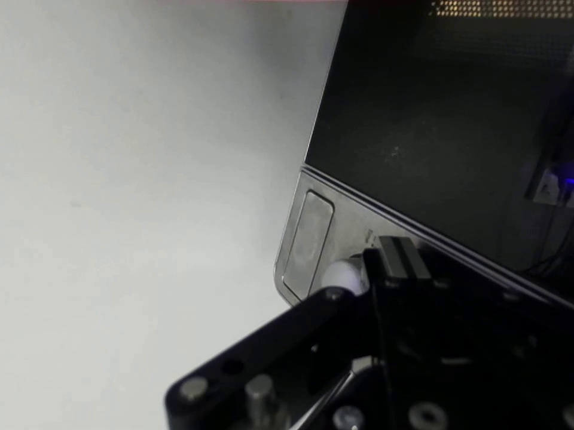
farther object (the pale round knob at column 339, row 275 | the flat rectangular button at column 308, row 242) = the flat rectangular button
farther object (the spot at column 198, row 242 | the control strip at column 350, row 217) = the spot at column 198, row 242
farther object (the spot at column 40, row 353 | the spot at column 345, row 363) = the spot at column 40, row 353
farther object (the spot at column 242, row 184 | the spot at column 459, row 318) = the spot at column 242, row 184
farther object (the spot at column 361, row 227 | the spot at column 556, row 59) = the spot at column 361, row 227
